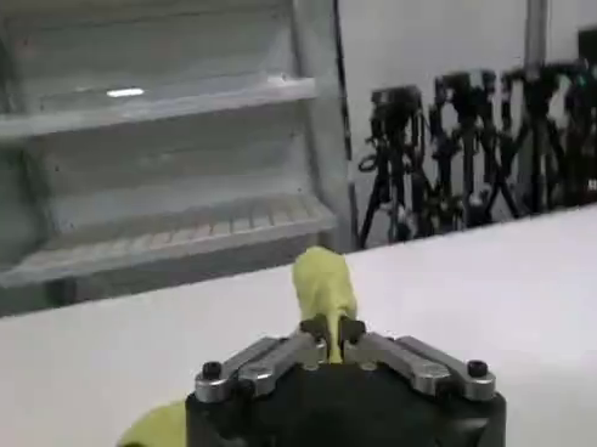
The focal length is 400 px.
[request] Which sits closer to the camera, the point at column 56, row 148 or the point at column 562, row 243, in this frame?
[reply] The point at column 562, row 243
[request] What's the z-distance of the point at column 468, row 90 from the camera?
[reply] 1.27 m
[request] Check if the point at column 590, row 321 is closer to camera than the point at column 399, row 191. True or false?
[reply] True
